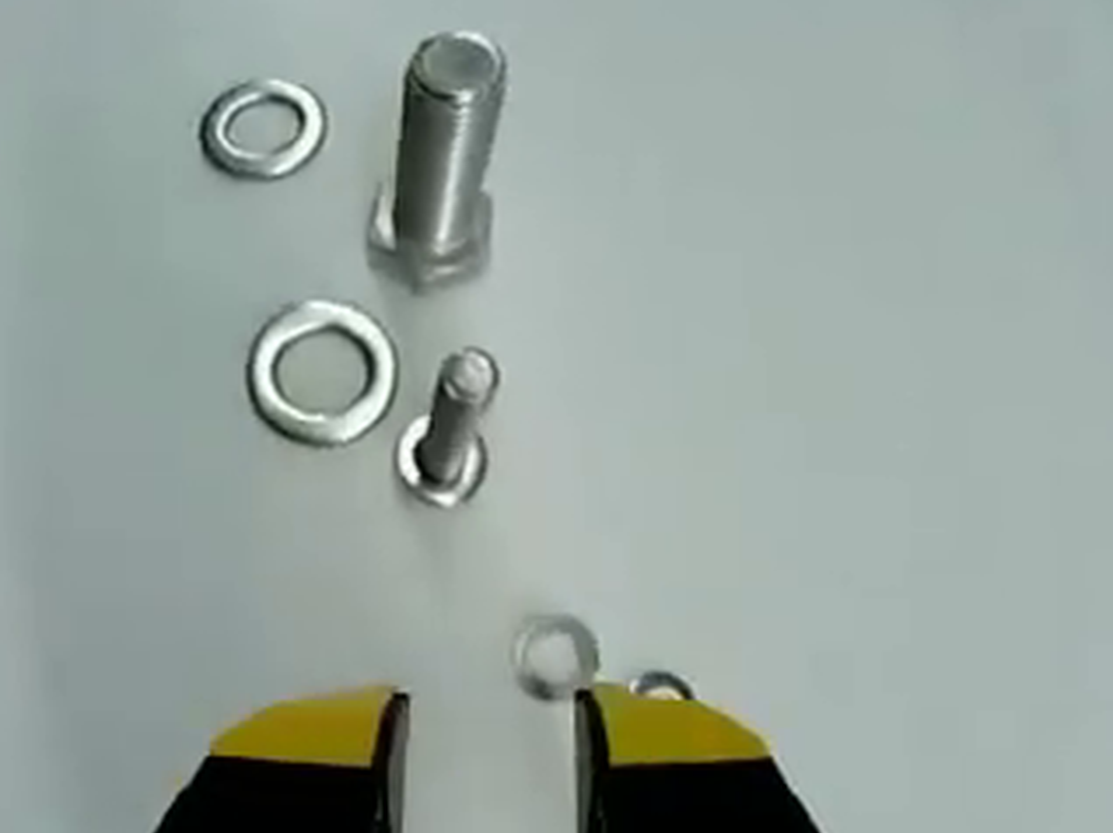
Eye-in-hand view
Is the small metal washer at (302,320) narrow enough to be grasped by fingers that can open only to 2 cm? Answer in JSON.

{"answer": false}

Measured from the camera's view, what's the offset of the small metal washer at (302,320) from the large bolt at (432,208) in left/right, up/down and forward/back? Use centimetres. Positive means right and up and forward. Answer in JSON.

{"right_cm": -3.2, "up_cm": -2.4, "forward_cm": 1.7}

